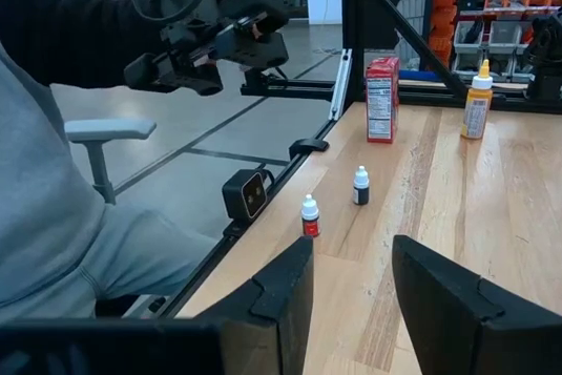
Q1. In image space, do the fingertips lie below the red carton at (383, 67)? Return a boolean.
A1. True

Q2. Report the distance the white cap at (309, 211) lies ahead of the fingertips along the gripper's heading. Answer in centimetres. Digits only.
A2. 23.0

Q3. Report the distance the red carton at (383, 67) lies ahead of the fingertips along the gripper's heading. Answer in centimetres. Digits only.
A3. 43.5

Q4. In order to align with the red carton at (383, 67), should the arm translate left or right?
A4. right

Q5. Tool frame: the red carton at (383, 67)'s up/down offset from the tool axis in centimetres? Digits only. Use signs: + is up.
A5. +5.0

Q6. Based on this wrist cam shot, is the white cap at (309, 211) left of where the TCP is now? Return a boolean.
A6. True

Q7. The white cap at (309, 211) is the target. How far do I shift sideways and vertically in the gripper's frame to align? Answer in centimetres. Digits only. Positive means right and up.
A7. [-2.0, -9.0]

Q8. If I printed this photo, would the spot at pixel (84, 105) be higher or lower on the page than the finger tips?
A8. Higher

